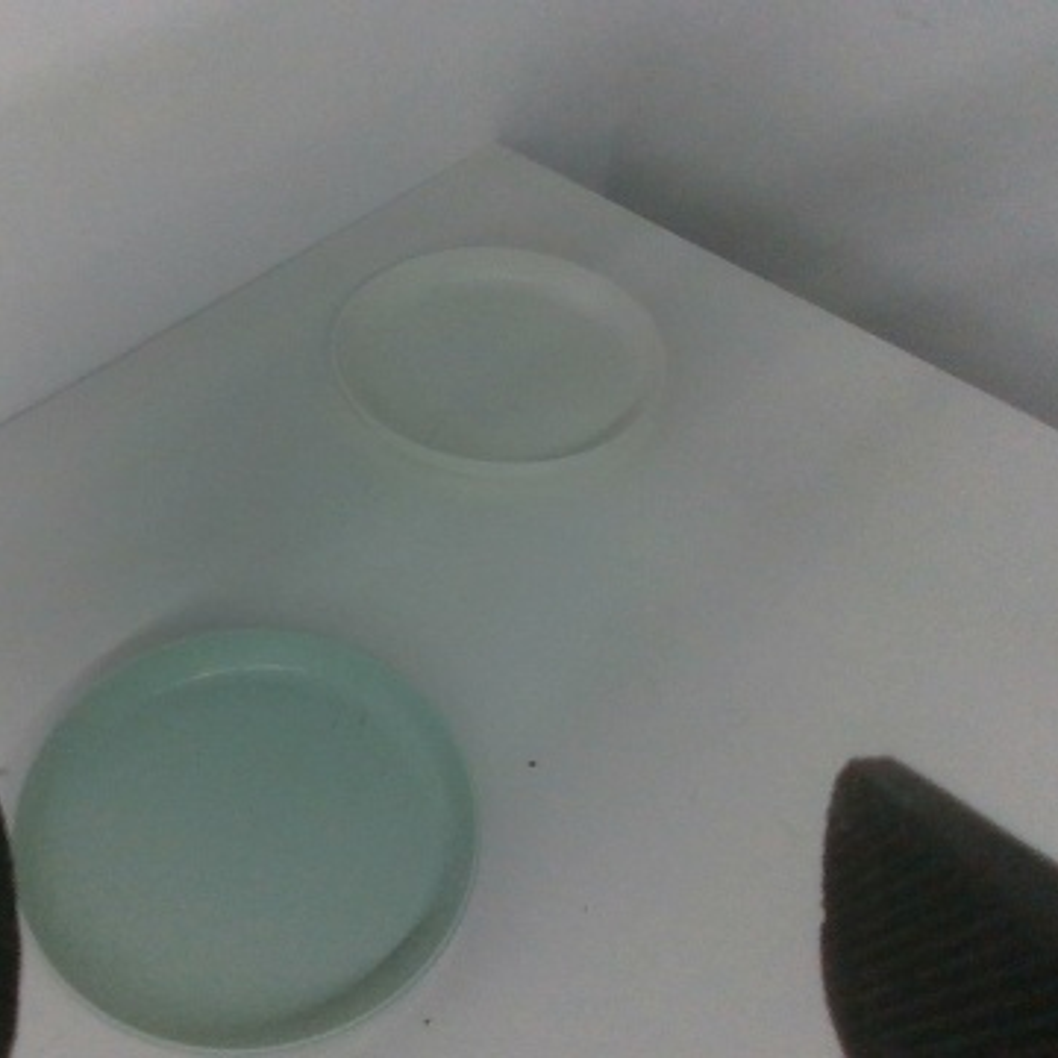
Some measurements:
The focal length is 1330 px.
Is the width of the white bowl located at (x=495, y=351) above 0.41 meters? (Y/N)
N
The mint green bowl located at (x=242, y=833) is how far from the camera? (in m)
It's roughly 0.571 meters from the lens.
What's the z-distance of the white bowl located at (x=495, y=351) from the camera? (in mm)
I'd estimate 773 millimeters.
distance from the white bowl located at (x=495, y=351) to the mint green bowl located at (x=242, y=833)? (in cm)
Around 33.4 centimeters.
